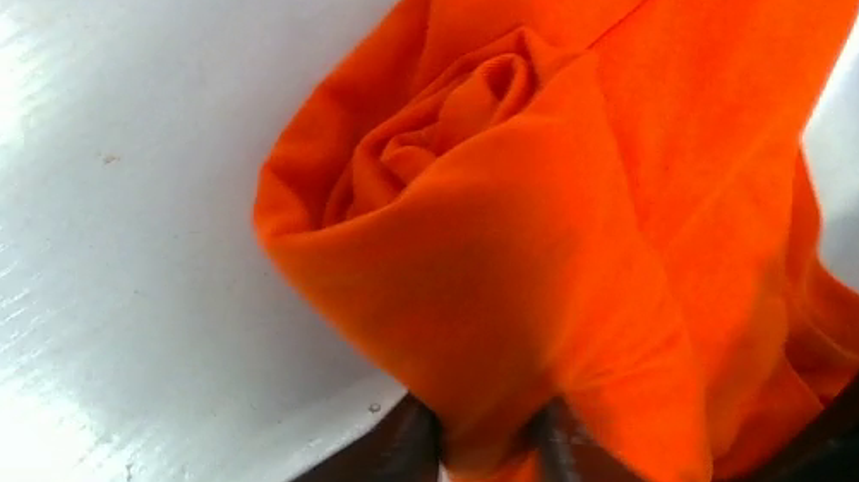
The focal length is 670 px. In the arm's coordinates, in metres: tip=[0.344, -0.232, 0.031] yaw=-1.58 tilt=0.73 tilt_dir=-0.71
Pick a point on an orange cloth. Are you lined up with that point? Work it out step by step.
Orange cloth: at (542, 194)
Going straight down, the gripper lands at: (488, 398)
Offset right in the picture ≈ 0.000 m
Offset up in the picture ≈ 0.048 m
Picture right, in the arm's axes = (cos(yaw), sin(yaw)) = (cos(-1.58), sin(-1.58)) = (-0.009, -1.000)
Picture up, in the arm's axes = (-sin(yaw), cos(yaw)) = (1.000, -0.009)
Move = offset right × picture right + offset up × picture up = 0.000 × (-0.009, -1.000) + 0.048 × (1.000, -0.009) = (0.048, 0.000) m
New position = tip + move = (0.344, -0.232) + (0.048, 0.000) = (0.392, -0.232) m
Distance to move = √(0.048² + 0.000²) = 0.048 m
Lined up (within 0.02 m)? 0.048 ≥ 0.02, so no
